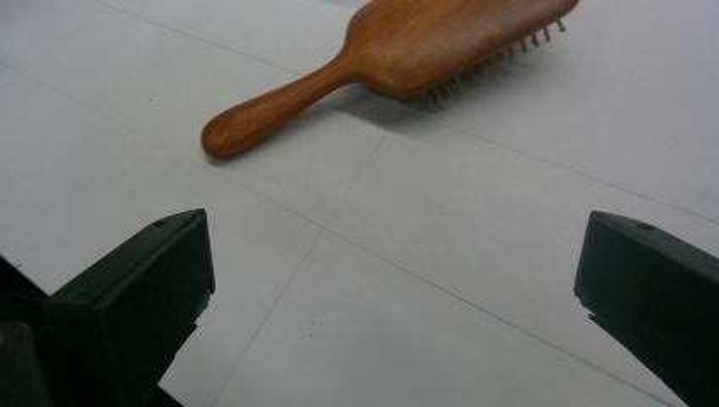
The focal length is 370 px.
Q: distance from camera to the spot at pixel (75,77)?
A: The depth is 29.4 cm.
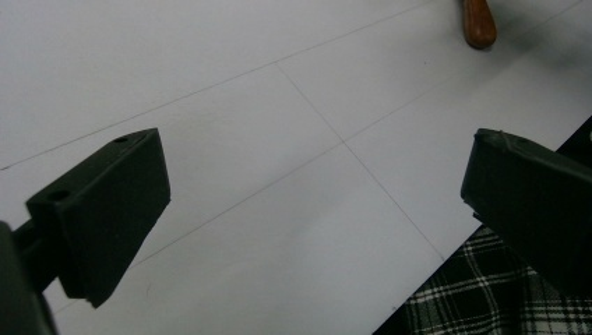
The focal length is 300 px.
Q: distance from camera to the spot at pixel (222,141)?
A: The depth is 21.4 cm.
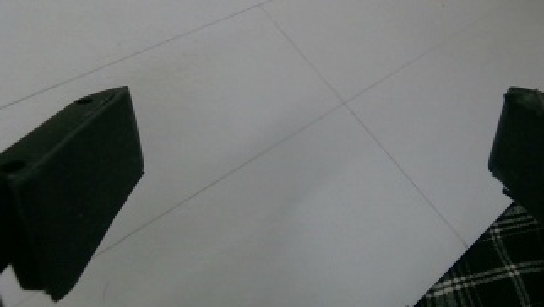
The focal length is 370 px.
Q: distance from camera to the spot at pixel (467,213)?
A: The depth is 20.7 cm.
